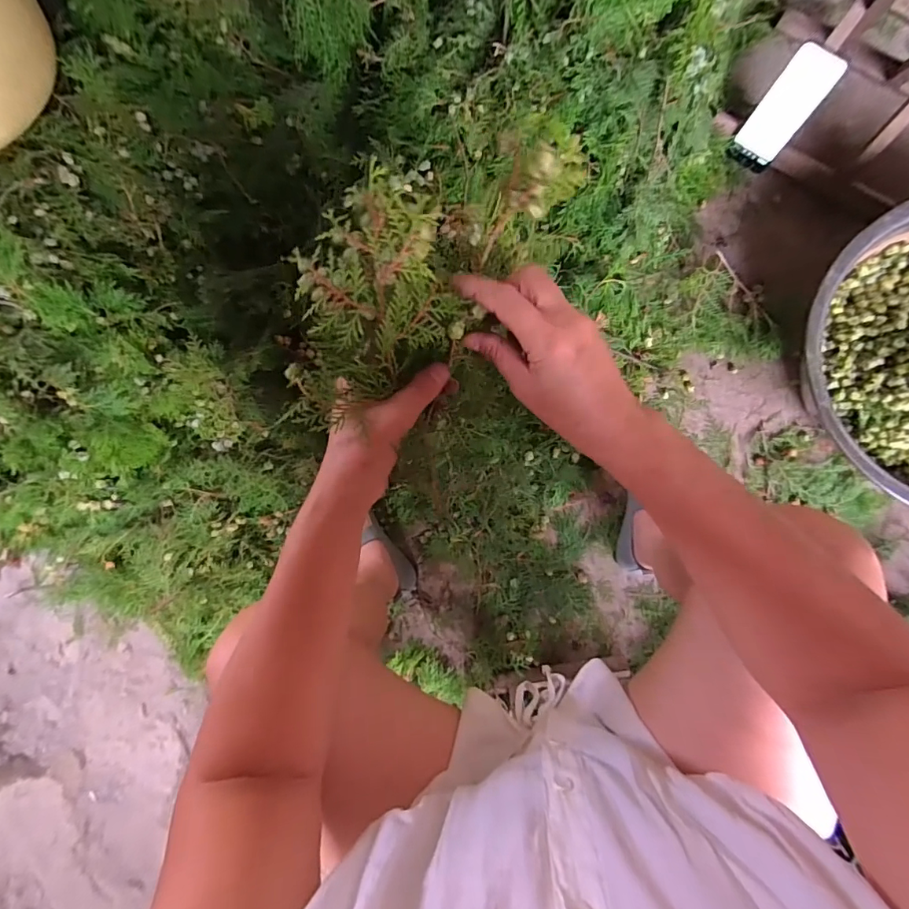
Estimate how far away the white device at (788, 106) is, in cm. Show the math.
Opposite edges: (828, 51), (743, 165)
Real size: about 22.0 cm
Size in pixels = sqrt((828 - 743)^2 + (165 - 51)^2) = 142 px
Focal length: about 450 px
Depth = focal length * real size / size in pixels = 450 * 22.0 / 142 = 69.7 cm
